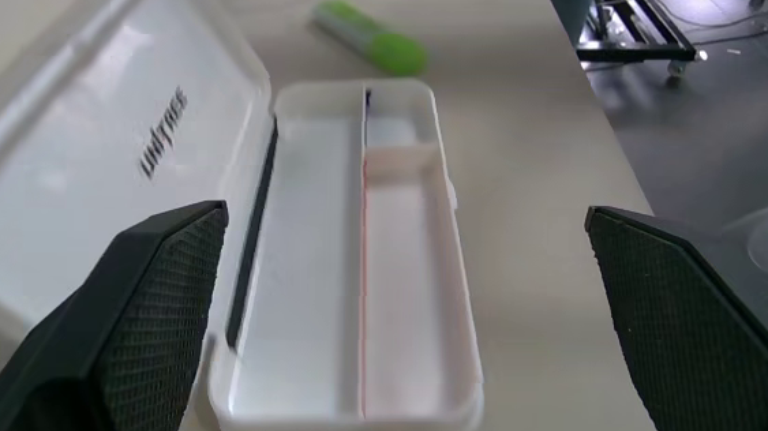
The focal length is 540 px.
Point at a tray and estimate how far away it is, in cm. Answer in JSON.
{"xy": [386, 270], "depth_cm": 21.8}
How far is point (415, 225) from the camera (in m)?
0.235
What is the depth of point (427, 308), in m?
0.203
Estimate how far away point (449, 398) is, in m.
0.176
